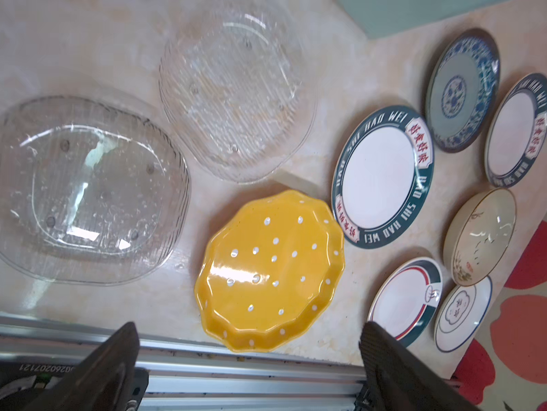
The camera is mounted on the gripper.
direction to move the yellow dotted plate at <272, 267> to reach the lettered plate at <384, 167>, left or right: right
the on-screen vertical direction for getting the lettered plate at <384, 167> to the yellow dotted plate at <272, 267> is down
